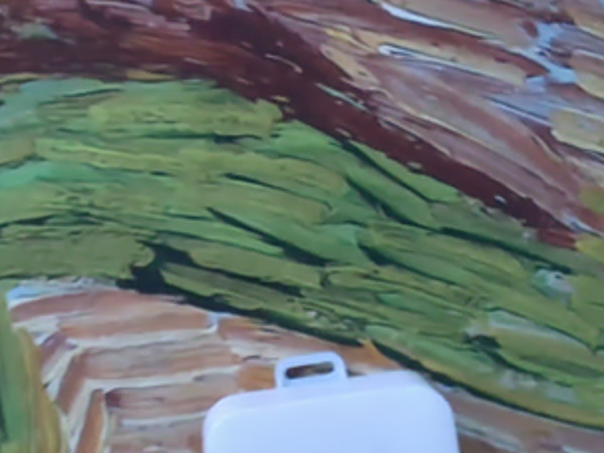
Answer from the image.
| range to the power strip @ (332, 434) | 254 mm |
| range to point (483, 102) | 288 mm |
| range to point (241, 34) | 281 mm |
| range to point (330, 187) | 285 mm |
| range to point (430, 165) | 288 mm |
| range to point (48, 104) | 275 mm |
